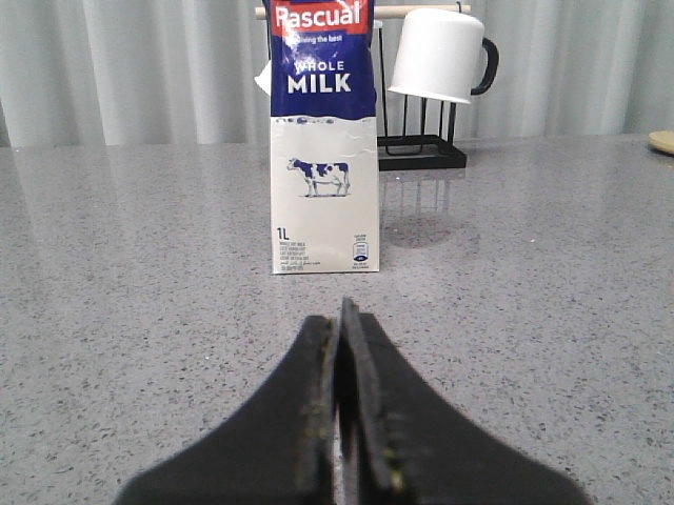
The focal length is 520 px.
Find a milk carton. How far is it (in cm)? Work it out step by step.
Position in the image: (323, 147)
Opposite edges: (270, 137), (376, 134)
Size in pixels = √((376 - 270)² + (137 - 134)²) = 106 px
Physical size ≈ 6.5 cm
Distance from the camera = focal length · physical size / size in pixels = 520 · 6.5 / 106 = 31.9 cm
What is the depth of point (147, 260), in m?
0.386
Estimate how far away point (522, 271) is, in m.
0.359
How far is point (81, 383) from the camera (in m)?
0.254
